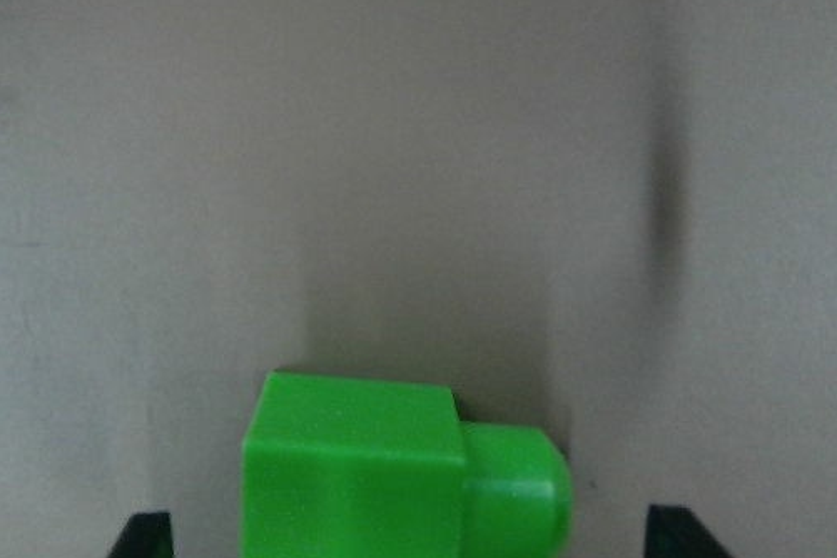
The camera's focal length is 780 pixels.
- Tell me how far into the scene the green block @ (x=398, y=518) sits, measured from the camera. Answer in cm.
- around 13.1 centimeters
- How far laterally do the gripper fingers have to travel to be aligned with the green block @ (x=398, y=518), in cm?
- left by 0.3 centimeters
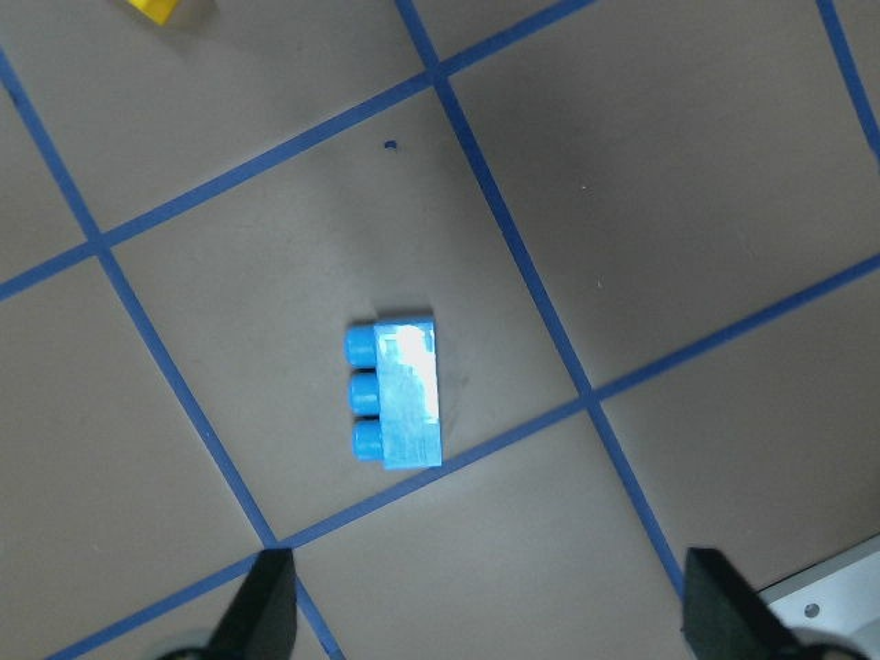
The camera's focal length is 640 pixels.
- Tell me how far into the scene the blue block @ (x=395, y=392) sits, measured from the camera. Answer in cm.
- around 37.9 centimeters
- How far laterally do the gripper fingers have to travel to be aligned with the blue block @ (x=395, y=392), in cm?
- left by 4.3 centimeters
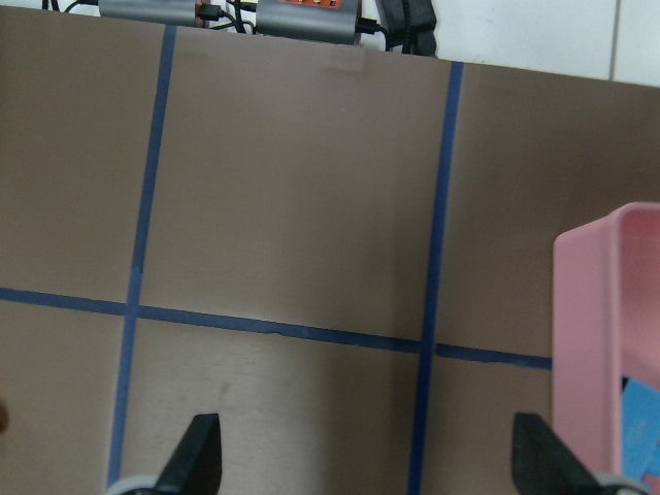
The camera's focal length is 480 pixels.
- Tell me how far into the scene the blue block @ (x=640, y=397) sits, measured from the camera. Answer in cm.
- around 37.2 centimeters
- How far laterally do the gripper fingers have to travel to be aligned with the blue block @ (x=640, y=397), in cm?
- right by 22.7 centimeters
